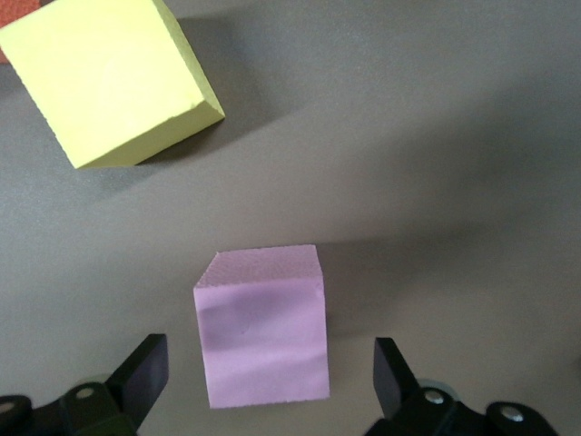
To get to the yellow cube at [110, 70], what vertical direction in the photo does the purple block at [259, 297] need to move in?

Up

in the photo, which way should the gripper shift sideways to get in line with the yellow cube at [110, 70]?

Left

In comparison with the yellow cube at [110, 70], is the purple block at [259, 297] positioned left or right in the photo?

Right

